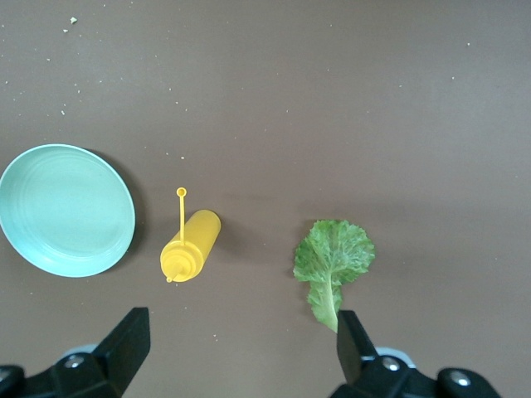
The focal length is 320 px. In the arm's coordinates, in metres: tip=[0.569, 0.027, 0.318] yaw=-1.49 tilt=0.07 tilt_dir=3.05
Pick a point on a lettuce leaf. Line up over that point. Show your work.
Lettuce leaf: pixel (334, 254)
Where the gripper would land: (260, 199)
Offset right in the picture ≈ 0.109 m
Offset up in the picture ≈ -0.081 m
Picture right, in the arm's axes = (cos(yaw), sin(yaw)) = (cos(-1.49), sin(-1.49)) = (0.081, -0.997)
Picture up, in the arm's axes = (-sin(yaw), cos(yaw)) = (0.997, 0.081)
Move = offset right × picture right + offset up × picture up = 0.109 × (0.081, -0.997) + (-0.081) × (0.997, 0.081) = (-0.072, -0.115) m
Goal = tip + move = (0.569, 0.027) + (-0.072, -0.115) = (0.497, -0.088) m
Length of the move = √((-0.072)² + (-0.115)²) = 0.136 m
Lined up to begin with (within 0.02 m)? 0.136 ≥ 0.02, so no
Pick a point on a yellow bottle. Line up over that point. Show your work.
Yellow bottle: pixel (183, 257)
Where the gripper would land: (260, 199)
Offset right in the picture ≈ -0.078 m
Offset up in the picture ≈ -0.033 m
Picture right, in the arm's axes = (cos(yaw), sin(yaw)) = (cos(-1.49), sin(-1.49)) = (0.081, -0.997)
Picture up, in the arm's axes = (-sin(yaw), cos(yaw)) = (0.997, 0.081)
Move = offset right × picture right + offset up × picture up = -0.078 × (0.081, -0.997) + (-0.033) × (0.997, 0.081) = (-0.039, 0.075) m
Goal = tip + move = (0.569, 0.027) + (-0.039, 0.075) = (0.530, 0.102) m
Length of the move = √((-0.039)² + 0.075²) = 0.085 m
Lined up to begin with (within 0.02 m)? 0.085 ≥ 0.02, so no
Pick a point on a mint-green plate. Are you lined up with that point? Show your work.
Mint-green plate: pixel (67, 209)
Where the gripper would land: (260, 199)
Offset right in the picture ≈ -0.292 m
Offset up in the picture ≈ -0.010 m
Picture right, in the arm's axes = (cos(yaw), sin(yaw)) = (cos(-1.49), sin(-1.49)) = (0.081, -0.997)
Picture up, in the arm's axes = (-sin(yaw), cos(yaw)) = (0.997, 0.081)
Move = offset right × picture right + offset up × picture up = -0.292 × (0.081, -0.997) + (-0.010) × (0.997, 0.081) = (-0.034, 0.290) m
Goal = tip + move = (0.569, 0.027) + (-0.034, 0.290) = (0.535, 0.317) m
Length of the move = √((-0.034)² + 0.290²) = 0.292 m
Lined up (within 0.02 m)? 0.292 ≥ 0.02, so no
